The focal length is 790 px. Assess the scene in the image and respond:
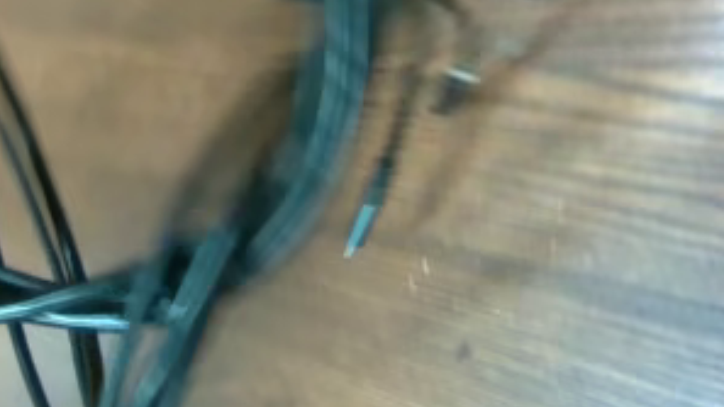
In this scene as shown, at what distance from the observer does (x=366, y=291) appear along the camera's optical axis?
34.9 centimetres

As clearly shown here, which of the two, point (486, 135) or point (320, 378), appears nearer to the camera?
point (486, 135)

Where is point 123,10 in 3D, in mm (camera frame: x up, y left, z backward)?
(104, 128, -409)

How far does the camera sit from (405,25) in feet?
1.05

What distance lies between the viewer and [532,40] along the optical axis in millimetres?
294

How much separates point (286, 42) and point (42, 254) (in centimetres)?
23.5

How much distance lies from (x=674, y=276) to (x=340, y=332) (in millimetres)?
141

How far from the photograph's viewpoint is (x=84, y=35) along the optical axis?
428mm

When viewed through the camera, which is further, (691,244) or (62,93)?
(62,93)

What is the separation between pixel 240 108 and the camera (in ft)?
1.22

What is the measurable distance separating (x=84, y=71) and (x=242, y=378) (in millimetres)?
194

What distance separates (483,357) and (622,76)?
0.387 feet

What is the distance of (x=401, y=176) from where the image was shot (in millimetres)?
332

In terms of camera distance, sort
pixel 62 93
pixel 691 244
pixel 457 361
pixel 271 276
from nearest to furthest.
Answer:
1. pixel 691 244
2. pixel 457 361
3. pixel 271 276
4. pixel 62 93

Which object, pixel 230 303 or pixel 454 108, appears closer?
pixel 454 108

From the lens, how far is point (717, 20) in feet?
0.86

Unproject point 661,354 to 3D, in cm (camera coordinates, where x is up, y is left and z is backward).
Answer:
(-5.1, -9.9, -28.7)

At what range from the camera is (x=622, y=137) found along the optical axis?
0.929 feet

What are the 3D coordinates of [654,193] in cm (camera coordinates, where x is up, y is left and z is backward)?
(0.4, -9.5, -28.0)

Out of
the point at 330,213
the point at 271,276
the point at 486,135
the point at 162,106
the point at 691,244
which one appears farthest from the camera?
the point at 162,106

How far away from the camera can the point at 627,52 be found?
278 mm

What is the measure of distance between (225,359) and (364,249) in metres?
0.11
